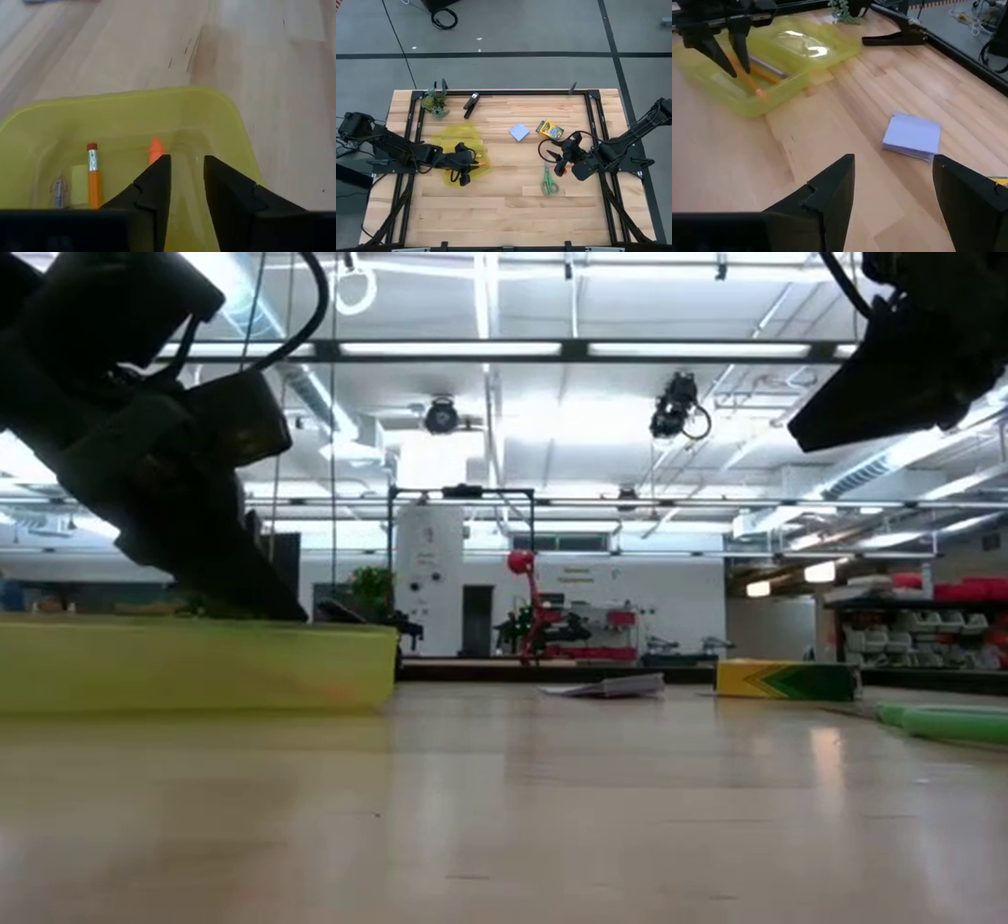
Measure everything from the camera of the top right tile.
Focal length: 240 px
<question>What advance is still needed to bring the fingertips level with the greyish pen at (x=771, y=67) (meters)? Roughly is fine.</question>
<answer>0.33 m.</answer>
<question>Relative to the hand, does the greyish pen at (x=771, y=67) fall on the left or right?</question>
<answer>Left.</answer>
